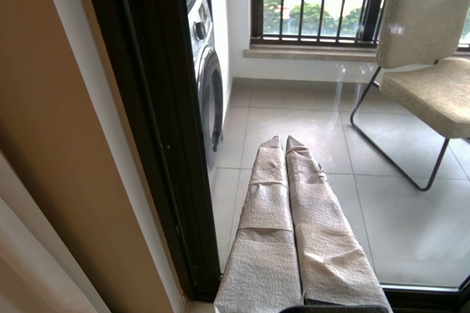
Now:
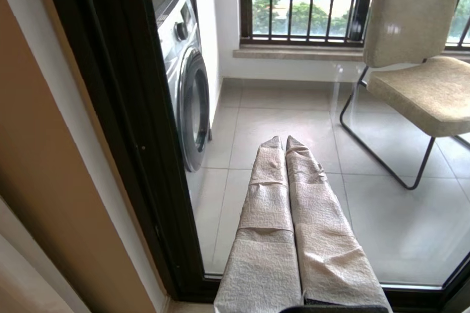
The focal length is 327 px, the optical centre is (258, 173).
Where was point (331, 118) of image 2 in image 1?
[341, 118]
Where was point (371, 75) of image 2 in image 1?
[383, 75]
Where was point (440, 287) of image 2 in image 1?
[456, 289]
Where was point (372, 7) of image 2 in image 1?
[385, 7]
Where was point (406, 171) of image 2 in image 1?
[418, 172]
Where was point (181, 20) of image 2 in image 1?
[199, 19]
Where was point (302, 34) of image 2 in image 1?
[312, 34]
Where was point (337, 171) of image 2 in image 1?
[349, 171]
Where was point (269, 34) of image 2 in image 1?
[280, 34]
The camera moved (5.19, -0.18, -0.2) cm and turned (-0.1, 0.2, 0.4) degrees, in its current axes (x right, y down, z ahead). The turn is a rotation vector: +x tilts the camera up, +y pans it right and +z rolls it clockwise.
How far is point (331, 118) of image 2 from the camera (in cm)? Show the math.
In image 1: (341, 118)
Lens distortion: small
Corrected for the turn = (341, 118) rotated by (0.1, -0.2, -0.4) degrees = (339, 117)
Parallax in x = 339 − 331 = 8 px, too small to triangulate
Depth by eye ≈ 188.7 cm
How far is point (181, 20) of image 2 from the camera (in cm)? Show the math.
In image 1: (199, 19)
Lens distortion: small
Corrected for the turn = (199, 19) rotated by (0.1, -0.2, -0.4) degrees = (197, 19)
Parallax in x = 197 − 181 = 16 px
Pixels from centre = 197 − 258 = -61 px
Depth = (focal length × move right − pixels from centre × move ahead) / parallax = (327 × 5.19 − (-61) × (-0.2)) / 16 = (1697.13 − 12.2) / 16 = 1684.93 / 16 = 105.3 cm
